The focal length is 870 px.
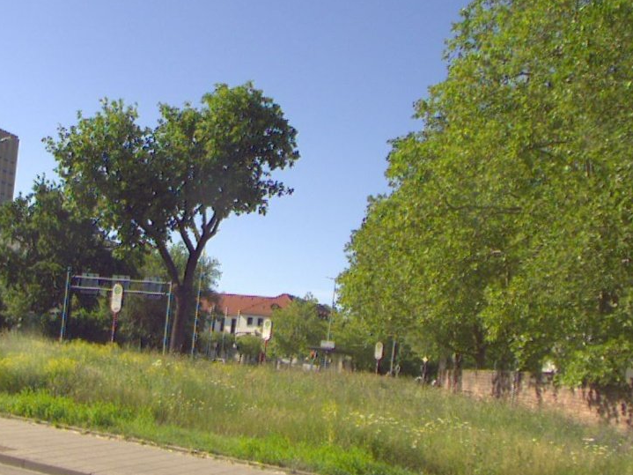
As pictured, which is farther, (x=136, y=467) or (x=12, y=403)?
(x=12, y=403)

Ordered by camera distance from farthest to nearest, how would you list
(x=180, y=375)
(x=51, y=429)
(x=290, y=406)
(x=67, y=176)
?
1. (x=67, y=176)
2. (x=180, y=375)
3. (x=290, y=406)
4. (x=51, y=429)

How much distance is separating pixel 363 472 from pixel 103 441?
3.94 metres

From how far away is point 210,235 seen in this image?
3311cm

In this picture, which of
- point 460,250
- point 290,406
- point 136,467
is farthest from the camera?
point 460,250

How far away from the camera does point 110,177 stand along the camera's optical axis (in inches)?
1171

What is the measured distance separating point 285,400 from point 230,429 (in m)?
3.88

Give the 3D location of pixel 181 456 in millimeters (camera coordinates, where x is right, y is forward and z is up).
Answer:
(-1928, 12351, -3046)

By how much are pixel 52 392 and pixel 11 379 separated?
0.98 meters

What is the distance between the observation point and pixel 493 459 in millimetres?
13332

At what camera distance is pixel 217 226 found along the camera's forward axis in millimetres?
33323

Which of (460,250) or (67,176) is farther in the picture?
(460,250)

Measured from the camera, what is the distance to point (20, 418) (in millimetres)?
13788

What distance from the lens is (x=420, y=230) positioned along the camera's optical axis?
3984 cm

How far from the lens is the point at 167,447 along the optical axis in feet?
42.0

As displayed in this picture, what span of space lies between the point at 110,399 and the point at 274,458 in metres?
4.15

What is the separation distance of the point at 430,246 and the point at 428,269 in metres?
2.38

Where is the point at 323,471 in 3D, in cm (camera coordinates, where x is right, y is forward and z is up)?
(10, 1208, -312)

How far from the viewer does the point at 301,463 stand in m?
12.3

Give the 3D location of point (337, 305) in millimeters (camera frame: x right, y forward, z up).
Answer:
(1301, 60509, -4416)

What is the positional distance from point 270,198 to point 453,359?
136 ft

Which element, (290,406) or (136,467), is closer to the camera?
(136,467)

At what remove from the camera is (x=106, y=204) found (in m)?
29.7
